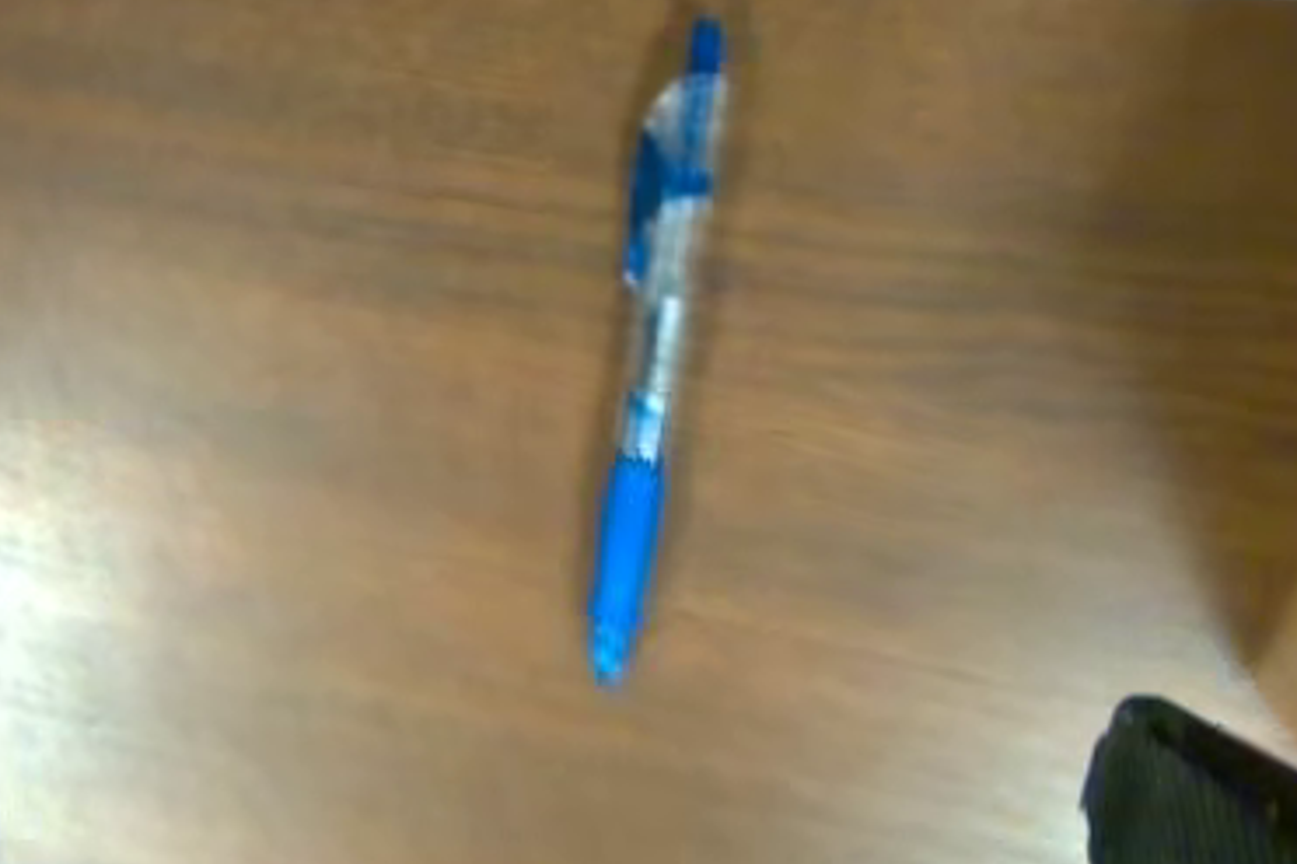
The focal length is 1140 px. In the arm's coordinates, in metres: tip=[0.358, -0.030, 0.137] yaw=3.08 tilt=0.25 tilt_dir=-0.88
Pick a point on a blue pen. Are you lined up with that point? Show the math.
Blue pen: pixel (645, 421)
Going straight down, the gripper lands at: (665, 328)
Error right in the image ~ -0.004 m
Error up in the image ~ -0.020 m
Image right, in the arm's axes = (cos(yaw), sin(yaw)) = (cos(3.08), sin(3.08)) = (-0.998, 0.062)
Image up, in the arm's axes = (-sin(yaw), cos(yaw)) = (-0.062, -0.998)
Move = error right * image right + error up * image up = -0.004 * (-0.998, 0.062) + (-0.020) * (-0.062, -0.998) = (0.005, 0.020) m
Goal = tip + move = (0.358, -0.030) + (0.005, 0.020) = (0.363, -0.010) m
Distance to move = sqrt(0.005**2 + 0.020**2) = 0.021 m
Lined up (within 0.02 m)? 0.021 >= 0.02, so no
